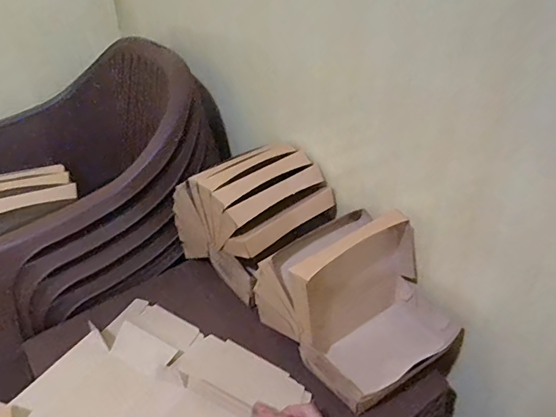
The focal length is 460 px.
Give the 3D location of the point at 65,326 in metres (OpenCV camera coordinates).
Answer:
(-0.357, 0.199, 0.749)

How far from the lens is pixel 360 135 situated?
644 mm

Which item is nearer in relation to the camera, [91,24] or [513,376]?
[513,376]

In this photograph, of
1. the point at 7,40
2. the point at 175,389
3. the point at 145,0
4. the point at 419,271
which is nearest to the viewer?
the point at 175,389

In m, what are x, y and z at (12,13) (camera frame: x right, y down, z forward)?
(-0.697, -0.511, 1.179)

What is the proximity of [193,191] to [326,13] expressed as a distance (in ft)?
1.034

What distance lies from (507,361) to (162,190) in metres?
0.590

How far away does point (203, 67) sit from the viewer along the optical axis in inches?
36.80

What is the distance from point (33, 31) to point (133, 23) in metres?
0.314

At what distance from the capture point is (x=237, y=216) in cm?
65.2

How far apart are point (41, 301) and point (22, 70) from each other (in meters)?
0.773

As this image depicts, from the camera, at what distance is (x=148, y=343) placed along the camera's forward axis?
65.5 centimetres

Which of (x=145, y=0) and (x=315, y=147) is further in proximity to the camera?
(x=145, y=0)

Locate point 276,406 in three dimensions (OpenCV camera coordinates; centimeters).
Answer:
(-0.2, 25.1, 57.8)

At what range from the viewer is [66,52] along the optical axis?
1.216 meters

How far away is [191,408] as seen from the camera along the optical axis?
1.888 feet

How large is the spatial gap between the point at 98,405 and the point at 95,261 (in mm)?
299

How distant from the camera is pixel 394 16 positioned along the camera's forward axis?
0.527 meters

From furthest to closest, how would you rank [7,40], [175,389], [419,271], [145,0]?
[7,40], [145,0], [419,271], [175,389]

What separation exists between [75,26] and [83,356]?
3.037ft

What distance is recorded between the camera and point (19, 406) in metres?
0.584

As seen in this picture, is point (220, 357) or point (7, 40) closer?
point (220, 357)

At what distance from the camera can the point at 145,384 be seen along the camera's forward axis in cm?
58.8
